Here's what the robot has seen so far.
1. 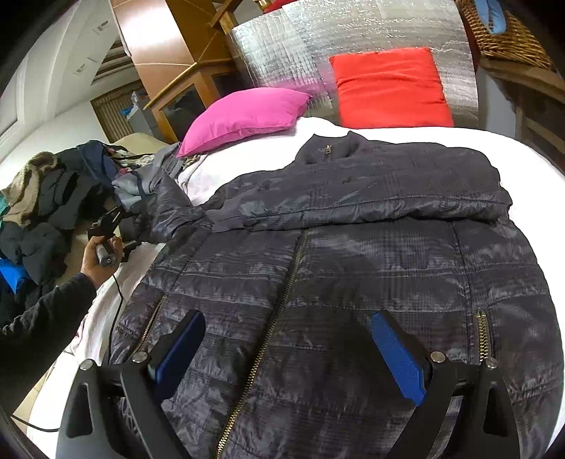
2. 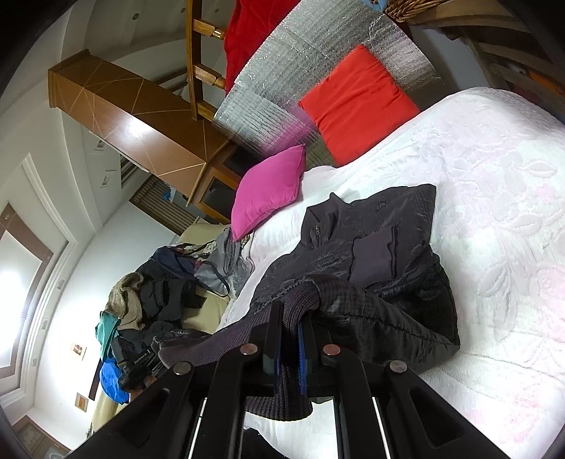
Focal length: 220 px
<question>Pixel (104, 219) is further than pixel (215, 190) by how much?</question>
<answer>193.2 cm.</answer>
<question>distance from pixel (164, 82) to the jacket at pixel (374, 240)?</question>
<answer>373.7 cm.</answer>
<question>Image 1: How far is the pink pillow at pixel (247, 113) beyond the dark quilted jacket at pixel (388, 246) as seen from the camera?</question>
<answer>29.8 cm.</answer>
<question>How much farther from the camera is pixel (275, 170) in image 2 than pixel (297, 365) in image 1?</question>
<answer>66.2 cm.</answer>
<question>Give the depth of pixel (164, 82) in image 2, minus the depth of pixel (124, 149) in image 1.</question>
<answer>154.1 cm.</answer>
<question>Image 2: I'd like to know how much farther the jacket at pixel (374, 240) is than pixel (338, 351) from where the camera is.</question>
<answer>25.2 cm.</answer>
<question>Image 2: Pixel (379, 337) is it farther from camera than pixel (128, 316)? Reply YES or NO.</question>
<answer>NO.</answer>
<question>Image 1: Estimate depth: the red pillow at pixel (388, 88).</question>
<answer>50.2 cm.</answer>
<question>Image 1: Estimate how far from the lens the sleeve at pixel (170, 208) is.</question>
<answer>35.3 cm.</answer>
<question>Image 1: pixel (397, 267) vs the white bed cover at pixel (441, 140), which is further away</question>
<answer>The white bed cover at pixel (441, 140).</answer>
